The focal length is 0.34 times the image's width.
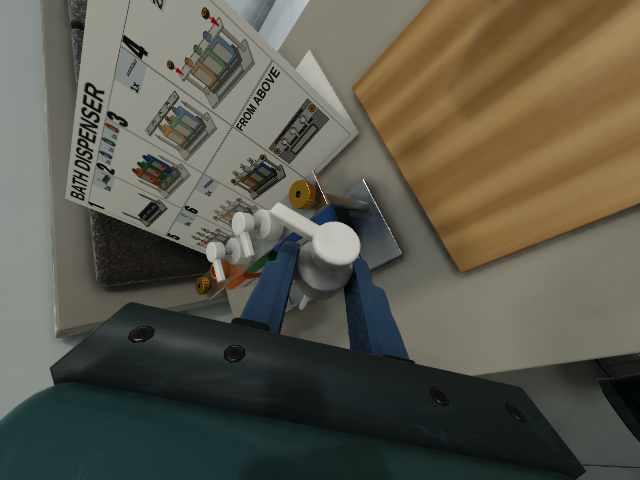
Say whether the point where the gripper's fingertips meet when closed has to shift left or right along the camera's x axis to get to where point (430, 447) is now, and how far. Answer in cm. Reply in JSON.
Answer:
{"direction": "right", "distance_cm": 2.1}

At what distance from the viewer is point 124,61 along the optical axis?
0.889ft

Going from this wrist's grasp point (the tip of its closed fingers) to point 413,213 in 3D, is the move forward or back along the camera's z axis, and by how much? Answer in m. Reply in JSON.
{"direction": "forward", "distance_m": 0.144}

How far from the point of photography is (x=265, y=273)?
0.107m

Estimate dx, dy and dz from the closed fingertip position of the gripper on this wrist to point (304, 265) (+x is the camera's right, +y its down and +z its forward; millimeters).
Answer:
(-10, -1, -21)

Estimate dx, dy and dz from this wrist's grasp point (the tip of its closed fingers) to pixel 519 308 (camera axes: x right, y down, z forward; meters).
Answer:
(0.194, 0.052, 0.080)

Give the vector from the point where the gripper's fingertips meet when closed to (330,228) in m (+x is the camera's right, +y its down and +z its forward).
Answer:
(0.004, -0.020, -0.037)

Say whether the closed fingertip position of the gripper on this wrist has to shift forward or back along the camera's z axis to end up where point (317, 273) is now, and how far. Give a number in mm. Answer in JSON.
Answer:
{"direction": "back", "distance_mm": 22}

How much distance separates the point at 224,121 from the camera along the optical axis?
323mm

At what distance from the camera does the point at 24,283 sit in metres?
0.428

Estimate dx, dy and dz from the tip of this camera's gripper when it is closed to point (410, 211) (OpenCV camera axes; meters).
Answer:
(0.112, -0.051, 0.146)

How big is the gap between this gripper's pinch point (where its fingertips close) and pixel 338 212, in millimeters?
184

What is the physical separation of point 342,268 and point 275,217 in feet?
0.134

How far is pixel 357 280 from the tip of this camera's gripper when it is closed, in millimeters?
34

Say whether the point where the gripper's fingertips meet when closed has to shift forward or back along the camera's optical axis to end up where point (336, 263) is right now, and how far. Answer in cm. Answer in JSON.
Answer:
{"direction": "back", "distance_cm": 4.5}

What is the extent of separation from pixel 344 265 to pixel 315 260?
0.59 inches

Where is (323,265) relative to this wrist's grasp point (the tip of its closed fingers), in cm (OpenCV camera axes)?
(0.0, -0.3, -4.0)

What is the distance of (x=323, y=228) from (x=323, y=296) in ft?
0.145

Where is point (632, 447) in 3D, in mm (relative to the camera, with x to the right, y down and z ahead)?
(907, 603, 690)

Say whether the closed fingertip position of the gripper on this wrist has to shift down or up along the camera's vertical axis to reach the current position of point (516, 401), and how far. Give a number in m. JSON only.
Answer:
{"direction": "down", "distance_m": 0.028}
